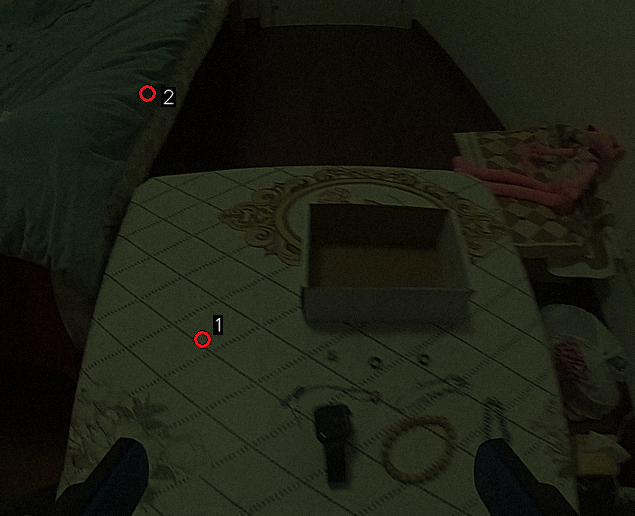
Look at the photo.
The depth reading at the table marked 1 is 42.8 cm.
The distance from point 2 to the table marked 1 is 51.3 cm.
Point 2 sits 66.7 cm from the camera.
